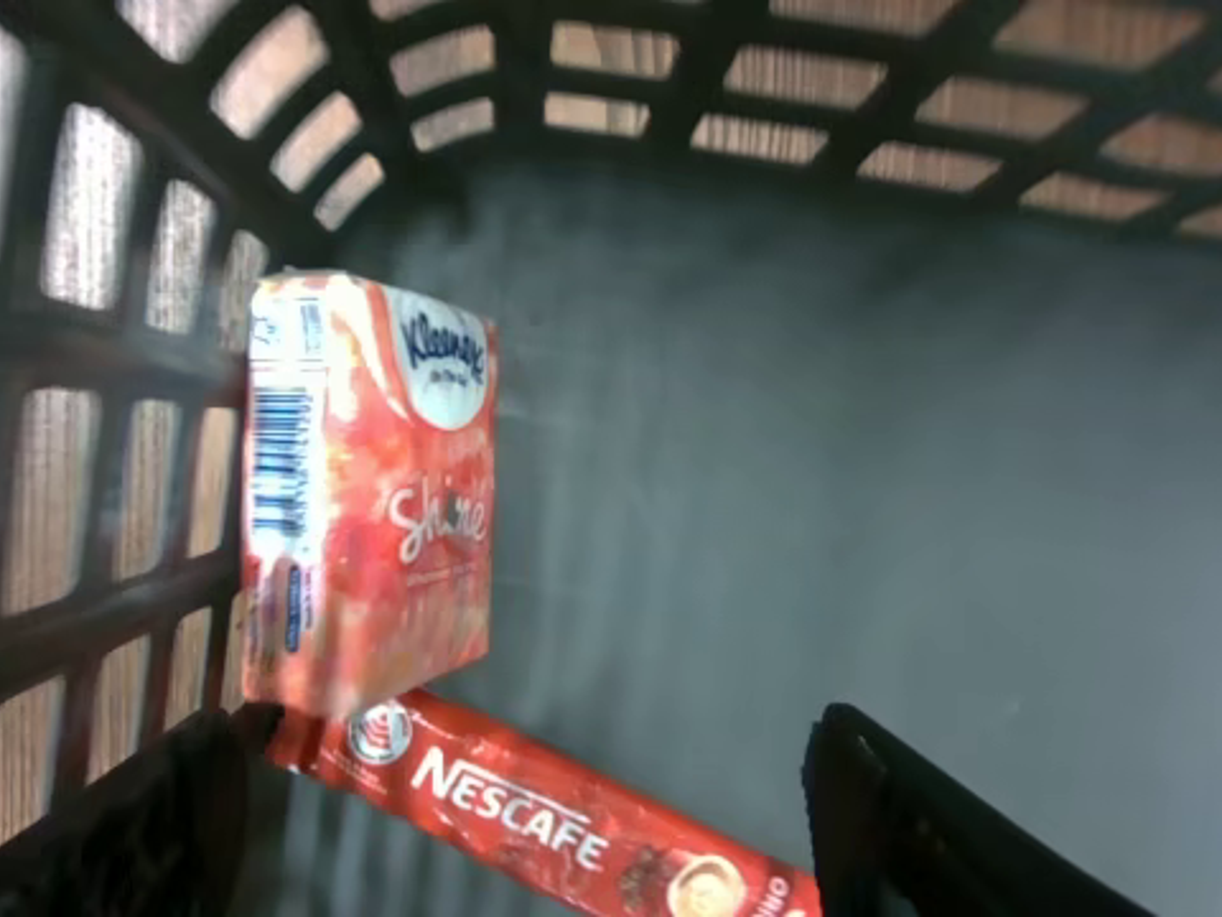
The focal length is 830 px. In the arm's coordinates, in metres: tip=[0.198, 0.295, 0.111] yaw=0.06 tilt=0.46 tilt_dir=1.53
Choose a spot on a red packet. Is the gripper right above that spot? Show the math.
Red packet: at (367, 508)
Spot straight below the gripper: (507, 605)
Gap right in the image ≈ -0.025 m
Gap up in the image ≈ 0.025 m
Image right, in the arm's axes = (cos(yaw), sin(yaw)) = (cos(0.06), sin(0.06)) = (0.998, 0.060)
Image up, in the arm's axes = (-sin(yaw), cos(yaw)) = (-0.060, 0.998)
Move = gap right × image right + gap up × image up = -0.025 × (0.998, 0.060) + 0.025 × (-0.060, 0.998) = (-0.026, 0.023) m
Goal = tip + move = (0.198, 0.295) + (-0.026, 0.023) = (0.172, 0.318) m
Distance to move = √((-0.026)² + 0.023²) = 0.035 m
Lined up (within 0.02 m)? 0.035 ≥ 0.02, so no
